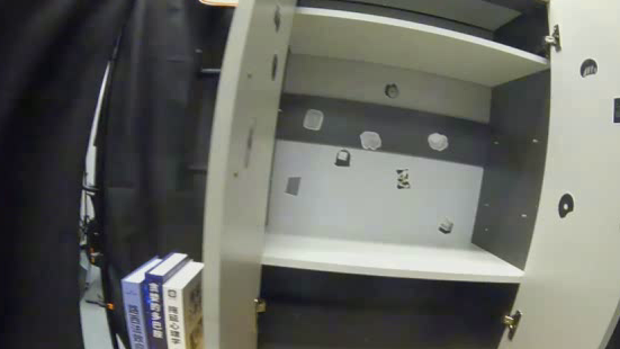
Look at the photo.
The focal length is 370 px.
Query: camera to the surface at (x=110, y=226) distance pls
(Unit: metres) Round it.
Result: 0.79 m
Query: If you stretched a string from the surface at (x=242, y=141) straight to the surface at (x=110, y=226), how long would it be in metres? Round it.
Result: 0.67 m
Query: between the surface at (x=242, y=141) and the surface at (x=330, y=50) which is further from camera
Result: the surface at (x=330, y=50)
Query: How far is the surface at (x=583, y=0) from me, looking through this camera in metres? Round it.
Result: 0.40 m
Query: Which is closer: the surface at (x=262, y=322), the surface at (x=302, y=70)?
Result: the surface at (x=262, y=322)
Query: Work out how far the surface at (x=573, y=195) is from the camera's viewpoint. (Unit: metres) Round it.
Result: 0.44 m
